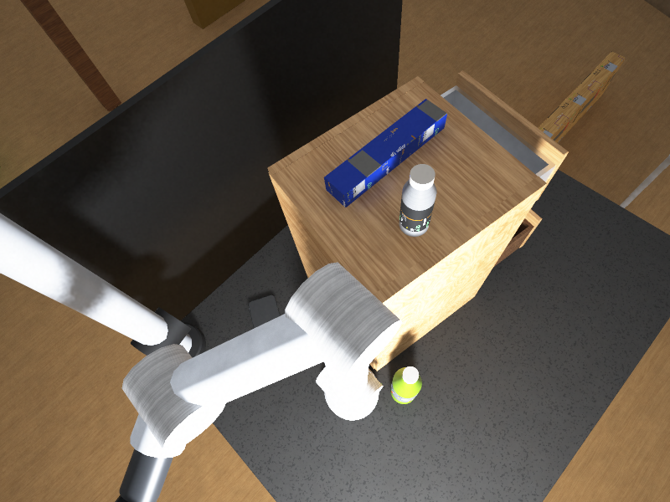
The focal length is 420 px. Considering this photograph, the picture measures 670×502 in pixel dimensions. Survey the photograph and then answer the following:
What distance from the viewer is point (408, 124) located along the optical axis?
2.141 feet

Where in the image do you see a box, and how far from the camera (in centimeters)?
(384, 152), 63.3 centimeters

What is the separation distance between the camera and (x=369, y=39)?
1224 millimetres

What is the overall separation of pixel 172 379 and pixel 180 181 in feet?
1.97

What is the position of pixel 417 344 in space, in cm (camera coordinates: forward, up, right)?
(103.9, -23.2, 20.5)

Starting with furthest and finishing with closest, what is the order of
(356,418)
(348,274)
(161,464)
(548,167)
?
(356,418), (548,167), (161,464), (348,274)

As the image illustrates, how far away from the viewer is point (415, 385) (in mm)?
834

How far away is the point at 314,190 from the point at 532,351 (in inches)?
27.73

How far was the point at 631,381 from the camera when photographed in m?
1.81

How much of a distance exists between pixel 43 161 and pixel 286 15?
59.3 cm

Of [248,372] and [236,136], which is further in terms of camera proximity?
[236,136]

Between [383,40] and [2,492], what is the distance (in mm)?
2393

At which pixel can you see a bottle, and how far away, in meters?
[405, 385], 0.821 meters

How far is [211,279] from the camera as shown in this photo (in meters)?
1.40

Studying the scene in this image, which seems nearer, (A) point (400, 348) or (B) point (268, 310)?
(A) point (400, 348)

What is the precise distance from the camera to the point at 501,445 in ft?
3.04

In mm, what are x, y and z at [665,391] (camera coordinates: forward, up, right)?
(1779, -596, 1404)

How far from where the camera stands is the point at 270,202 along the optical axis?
1.38 metres

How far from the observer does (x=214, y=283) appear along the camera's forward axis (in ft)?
4.70
